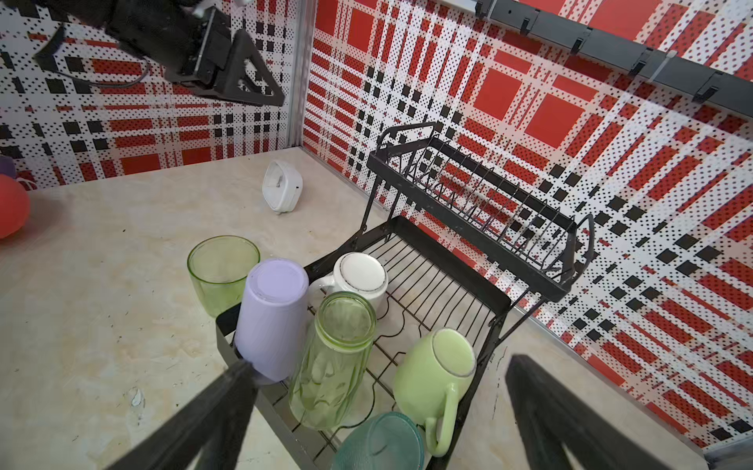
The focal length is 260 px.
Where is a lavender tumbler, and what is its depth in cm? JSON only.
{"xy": [270, 331], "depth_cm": 27.8}
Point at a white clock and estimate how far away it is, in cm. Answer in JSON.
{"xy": [283, 181], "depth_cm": 54.7}
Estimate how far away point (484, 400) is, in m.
0.413
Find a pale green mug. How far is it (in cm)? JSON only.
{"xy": [435, 373], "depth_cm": 29.2}
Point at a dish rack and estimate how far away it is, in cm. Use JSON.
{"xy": [532, 248], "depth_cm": 54.5}
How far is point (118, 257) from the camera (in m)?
0.399
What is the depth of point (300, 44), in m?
0.717
